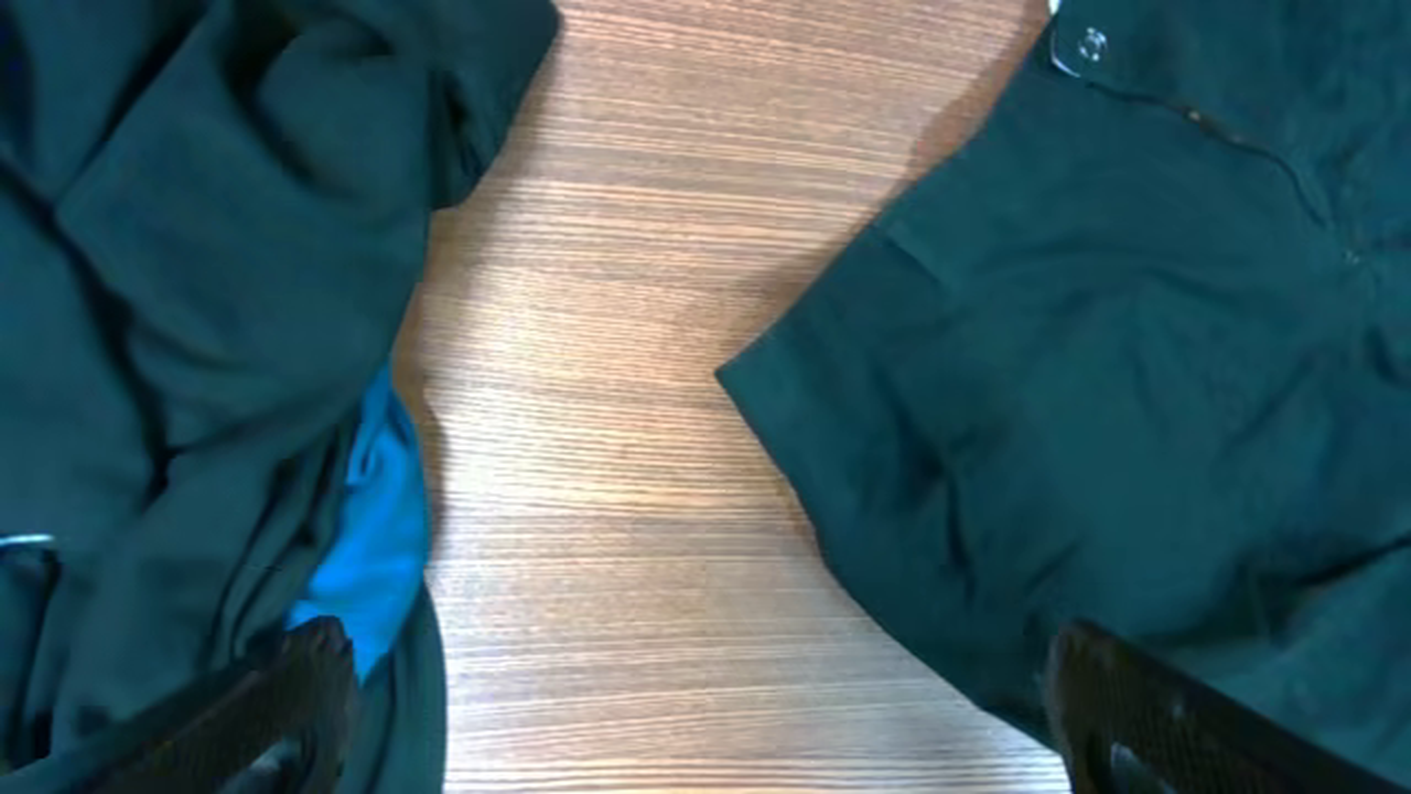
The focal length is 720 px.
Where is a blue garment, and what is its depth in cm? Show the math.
Location: (364, 583)
Edge pixels: (340, 512), (428, 542)
Span in the image = sqrt((428 - 340)**2 + (542 - 512)**2) = 93 px
Physical span ~ 3.6 cm
Distance from the camera = focal length * physical span / span in the image = 720 * 3.6 / 93 = 27.9 cm
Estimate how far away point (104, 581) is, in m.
0.212
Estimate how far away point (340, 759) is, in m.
0.093
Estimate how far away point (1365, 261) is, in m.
0.384
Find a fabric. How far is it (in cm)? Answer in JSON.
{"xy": [1070, 395], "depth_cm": 34.8}
